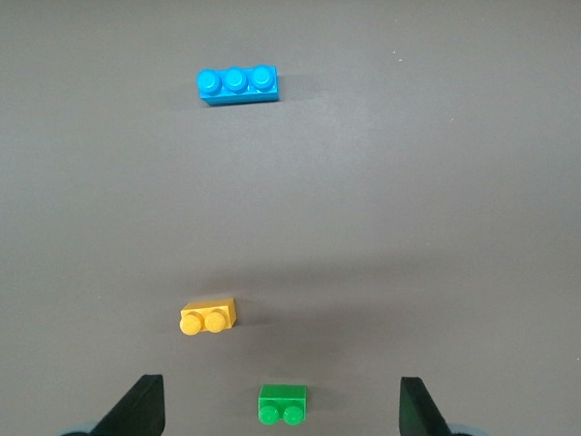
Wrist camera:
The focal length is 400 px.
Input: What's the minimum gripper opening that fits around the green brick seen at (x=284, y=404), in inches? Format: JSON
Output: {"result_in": 2.5}
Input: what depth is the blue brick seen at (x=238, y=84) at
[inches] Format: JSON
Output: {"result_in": 18.5}
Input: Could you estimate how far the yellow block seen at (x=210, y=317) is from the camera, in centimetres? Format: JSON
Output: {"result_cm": 50.0}
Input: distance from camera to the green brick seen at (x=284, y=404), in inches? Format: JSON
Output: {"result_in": 20.8}
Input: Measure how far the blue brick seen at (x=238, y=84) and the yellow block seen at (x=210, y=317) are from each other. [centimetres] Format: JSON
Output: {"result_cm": 28.5}
